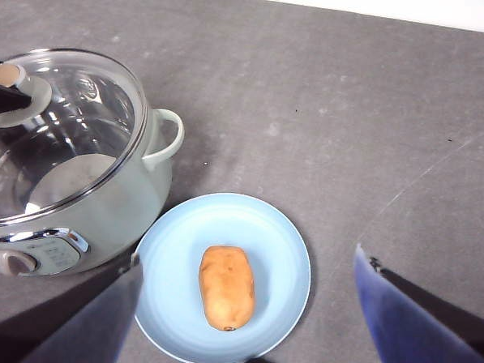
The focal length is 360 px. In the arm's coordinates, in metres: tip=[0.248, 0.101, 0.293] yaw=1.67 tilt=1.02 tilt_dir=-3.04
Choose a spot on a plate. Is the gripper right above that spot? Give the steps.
Plate: pixel (229, 219)
Where the gripper would land: below the image
Gap right in the image ~ -0.025 m
Gap up in the image ~ 0.189 m
Image right, in the arm's axes = (cos(yaw), sin(yaw)) = (cos(1.67), sin(1.67)) = (-0.099, 0.995)
Image up, in the arm's axes = (-sin(yaw), cos(yaw)) = (-0.995, -0.099)
Move = gap right * image right + gap up * image up = -0.025 * (-0.099, 0.995) + 0.189 * (-0.995, -0.099) = (-0.186, -0.044) m
Target = tip + move = (0.248, 0.101) + (-0.186, -0.044) = (0.062, 0.057) m
Distance to move = sqrt((-0.186)**2 + (-0.044)**2) = 0.191 m
Lined up (within 0.02 m)? 0.191 >= 0.02, so no
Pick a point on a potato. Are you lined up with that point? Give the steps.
Potato: pixel (224, 271)
Where the gripper would land: below the image
Gap right in the image ~ -0.024 m
Gap up in the image ~ 0.099 m
Image right, in the arm's axes = (cos(yaw), sin(yaw)) = (cos(1.67), sin(1.67)) = (-0.099, 0.995)
Image up, in the arm's axes = (-sin(yaw), cos(yaw)) = (-0.995, -0.099)
Move = gap right * image right + gap up * image up = -0.024 * (-0.099, 0.995) + 0.099 * (-0.995, -0.099) = (-0.096, -0.034) m
Target = tip + move = (0.248, 0.101) + (-0.096, -0.034) = (0.152, 0.067) m
Distance to move = sqrt((-0.096)**2 + (-0.034)**2) = 0.102 m
Lined up (within 0.02 m)? 0.102 >= 0.02, so no
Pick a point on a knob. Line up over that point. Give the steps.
Knob: pixel (10, 262)
Where the gripper would land: below the image
Gap right in the image ~ -0.225 m
Gap up in the image ~ 0.095 m
Image right, in the arm's axes = (cos(yaw), sin(yaw)) = (cos(1.67), sin(1.67)) = (-0.099, 0.995)
Image up, in the arm's axes = (-sin(yaw), cos(yaw)) = (-0.995, -0.099)
Move = gap right * image right + gap up * image up = -0.225 * (-0.099, 0.995) + 0.095 * (-0.995, -0.099) = (-0.072, -0.233) m
Target = tip + move = (0.248, 0.101) + (-0.072, -0.233) = (0.176, -0.132) m
Distance to move = sqrt((-0.072)**2 + (-0.233)**2) = 0.244 m
Lined up to begin with (within 0.02 m)? 0.244 >= 0.02, so no
